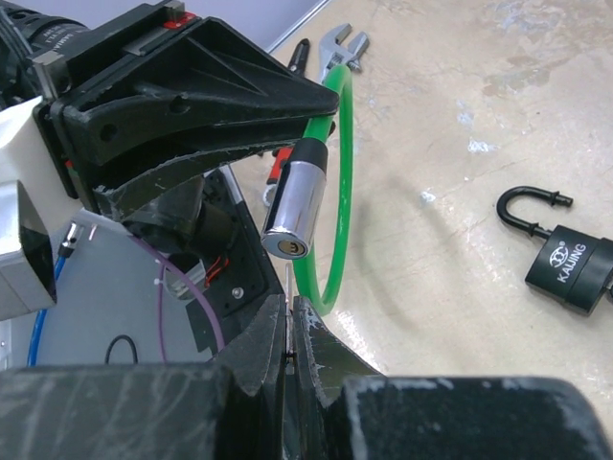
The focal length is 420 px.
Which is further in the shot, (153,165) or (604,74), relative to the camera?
(604,74)

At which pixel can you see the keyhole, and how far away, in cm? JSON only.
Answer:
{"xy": [294, 249], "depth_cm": 17.3}

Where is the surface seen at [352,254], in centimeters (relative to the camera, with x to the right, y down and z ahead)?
(4.8, 2.6, 43.4)

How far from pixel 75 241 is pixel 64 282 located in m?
0.069

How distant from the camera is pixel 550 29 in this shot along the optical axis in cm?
40.7

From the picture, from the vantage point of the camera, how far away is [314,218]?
0.175 m

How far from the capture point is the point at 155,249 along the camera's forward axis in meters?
0.446

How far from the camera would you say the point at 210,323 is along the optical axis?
0.487 m

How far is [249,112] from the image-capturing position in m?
0.192

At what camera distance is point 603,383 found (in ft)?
0.980

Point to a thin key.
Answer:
(288, 286)

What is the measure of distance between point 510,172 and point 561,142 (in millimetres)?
48

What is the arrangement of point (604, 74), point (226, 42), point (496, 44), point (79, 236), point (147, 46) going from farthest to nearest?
point (79, 236), point (496, 44), point (604, 74), point (226, 42), point (147, 46)

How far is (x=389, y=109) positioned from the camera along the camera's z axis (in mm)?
471

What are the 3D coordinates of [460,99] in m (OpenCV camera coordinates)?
(0.158, -0.134, 0.431)

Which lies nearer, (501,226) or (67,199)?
(67,199)

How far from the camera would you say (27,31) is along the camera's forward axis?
0.191 metres

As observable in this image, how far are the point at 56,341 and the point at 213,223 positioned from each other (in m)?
0.368

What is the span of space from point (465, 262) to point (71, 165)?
1.048ft
